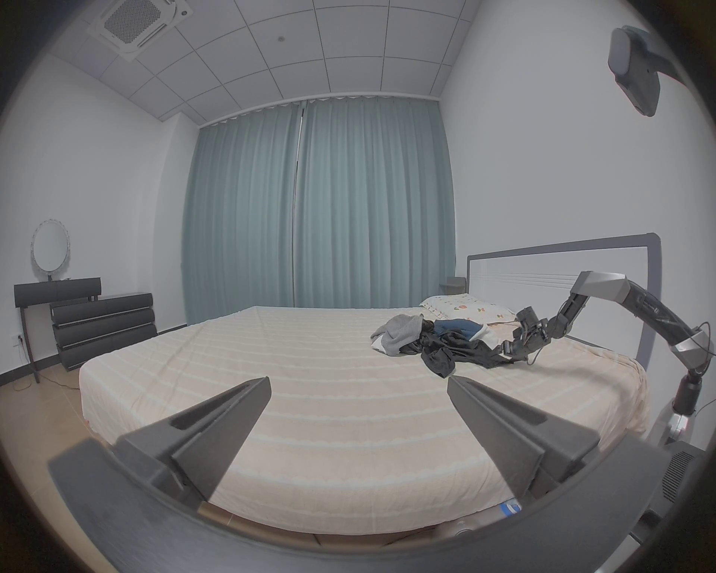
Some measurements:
Does the surface at (240, 162) appear deeper in the image than the surface at (514, 276)?
a. No b. Yes
-> b
Does the surface at (447, 341) appear deeper in the image than the surface at (291, 283)?
a. Yes b. No
-> b
Does the surface at (357, 206) appear deeper in the image than the surface at (221, 355)?
a. No b. Yes
-> b
